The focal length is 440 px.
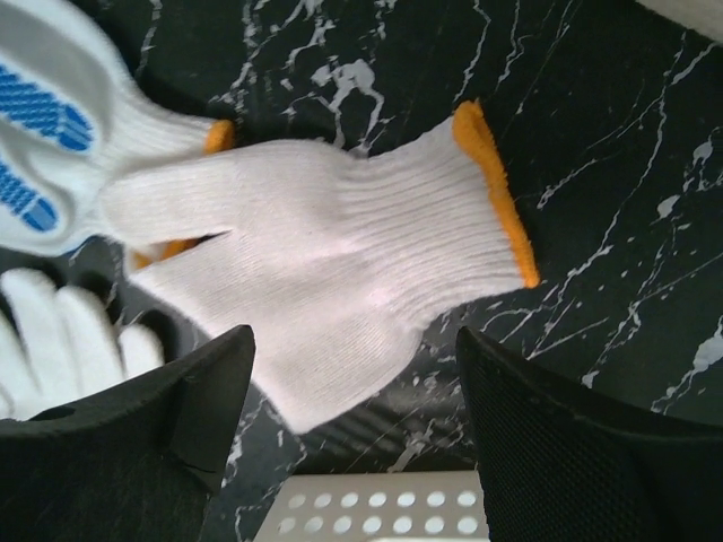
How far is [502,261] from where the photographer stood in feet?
0.588

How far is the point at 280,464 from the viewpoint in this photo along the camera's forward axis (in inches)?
10.14

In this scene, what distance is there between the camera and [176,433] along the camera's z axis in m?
0.087

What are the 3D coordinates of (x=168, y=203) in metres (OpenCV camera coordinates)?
(-0.082, -0.030, 0.186)

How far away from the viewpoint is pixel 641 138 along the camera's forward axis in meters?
0.166

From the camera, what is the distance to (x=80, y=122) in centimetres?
18.4

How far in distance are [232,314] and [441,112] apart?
0.122 m

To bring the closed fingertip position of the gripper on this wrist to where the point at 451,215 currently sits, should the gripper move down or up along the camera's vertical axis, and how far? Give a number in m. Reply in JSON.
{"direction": "up", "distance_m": 0.044}

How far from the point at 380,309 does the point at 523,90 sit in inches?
4.06

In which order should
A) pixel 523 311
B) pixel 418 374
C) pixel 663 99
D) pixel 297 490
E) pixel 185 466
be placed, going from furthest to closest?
1. pixel 297 490
2. pixel 418 374
3. pixel 523 311
4. pixel 663 99
5. pixel 185 466

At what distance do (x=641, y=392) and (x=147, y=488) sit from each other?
208 mm

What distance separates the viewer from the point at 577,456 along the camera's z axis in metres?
0.067

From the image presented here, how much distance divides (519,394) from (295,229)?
0.119 m

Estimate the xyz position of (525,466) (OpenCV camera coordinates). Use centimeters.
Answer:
(3.3, 3.8, 8.8)

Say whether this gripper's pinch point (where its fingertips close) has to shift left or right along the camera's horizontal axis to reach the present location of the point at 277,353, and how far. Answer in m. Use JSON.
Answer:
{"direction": "left", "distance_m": 0.035}

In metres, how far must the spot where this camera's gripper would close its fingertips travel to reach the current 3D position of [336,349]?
0.048

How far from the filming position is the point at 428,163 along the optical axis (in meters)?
0.173

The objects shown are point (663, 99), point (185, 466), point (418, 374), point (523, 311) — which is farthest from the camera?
point (418, 374)

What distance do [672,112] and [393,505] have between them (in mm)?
205

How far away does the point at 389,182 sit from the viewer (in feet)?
0.585

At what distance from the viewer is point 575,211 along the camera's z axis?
0.179 metres

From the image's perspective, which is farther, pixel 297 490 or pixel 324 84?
pixel 297 490

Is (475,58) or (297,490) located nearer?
(475,58)

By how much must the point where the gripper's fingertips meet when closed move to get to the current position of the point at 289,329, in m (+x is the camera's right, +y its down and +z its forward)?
(-0.029, 0.004, 0.045)

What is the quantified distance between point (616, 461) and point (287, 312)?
0.151 m

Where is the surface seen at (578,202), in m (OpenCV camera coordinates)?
(0.087, -0.030, 0.178)

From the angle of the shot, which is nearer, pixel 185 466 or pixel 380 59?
pixel 185 466
